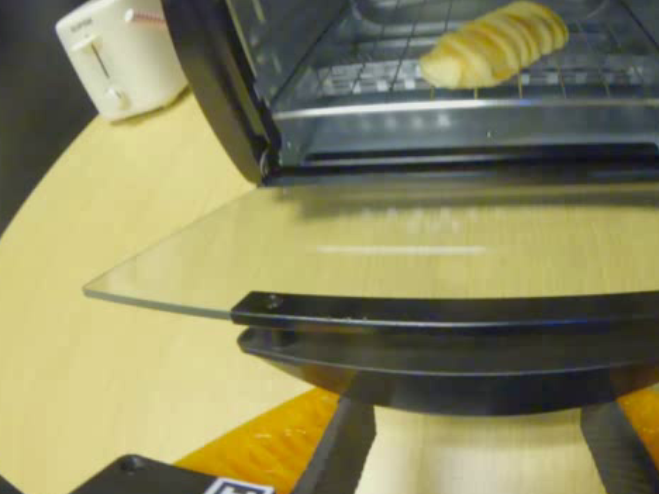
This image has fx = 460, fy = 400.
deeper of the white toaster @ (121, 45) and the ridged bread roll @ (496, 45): the white toaster
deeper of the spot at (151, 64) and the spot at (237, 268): the spot at (151, 64)
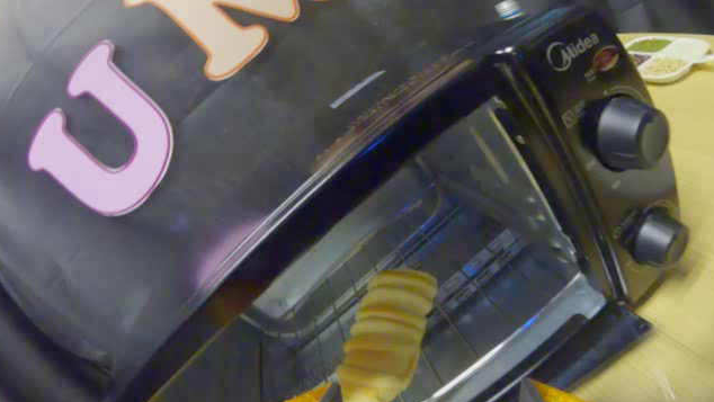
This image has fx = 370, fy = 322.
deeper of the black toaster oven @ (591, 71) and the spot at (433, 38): the spot at (433, 38)
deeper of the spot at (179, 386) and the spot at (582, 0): the spot at (582, 0)
